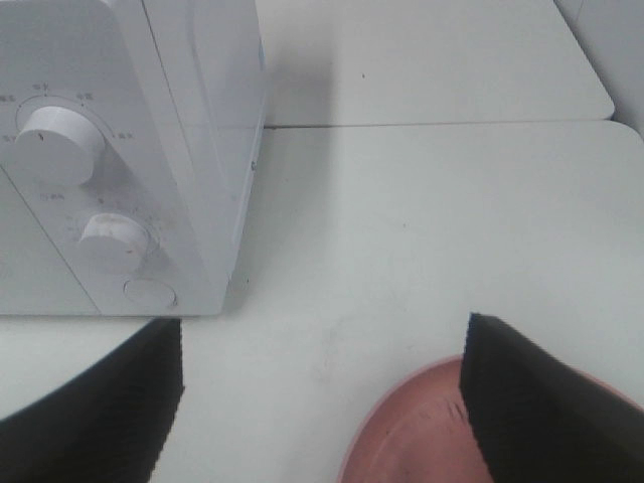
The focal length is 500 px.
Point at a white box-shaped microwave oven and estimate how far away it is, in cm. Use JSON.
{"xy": [133, 98], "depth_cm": 24.1}
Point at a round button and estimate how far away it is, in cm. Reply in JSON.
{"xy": [58, 143], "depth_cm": 24.1}
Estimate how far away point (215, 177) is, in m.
0.358
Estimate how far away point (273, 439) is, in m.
0.331
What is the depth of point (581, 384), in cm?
8.7
